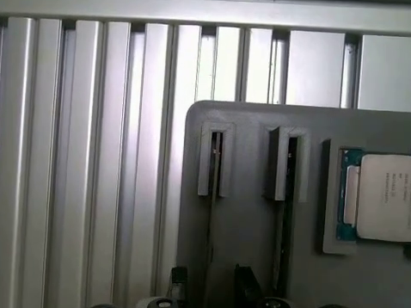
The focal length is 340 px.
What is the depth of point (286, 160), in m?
0.157
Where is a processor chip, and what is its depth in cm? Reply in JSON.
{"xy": [391, 197], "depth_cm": 16.3}
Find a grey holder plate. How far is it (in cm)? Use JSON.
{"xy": [254, 131], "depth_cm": 18.0}
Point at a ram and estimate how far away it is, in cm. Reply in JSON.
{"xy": [210, 216], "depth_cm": 18.0}
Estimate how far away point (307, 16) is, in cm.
18.7
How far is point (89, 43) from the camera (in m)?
0.194
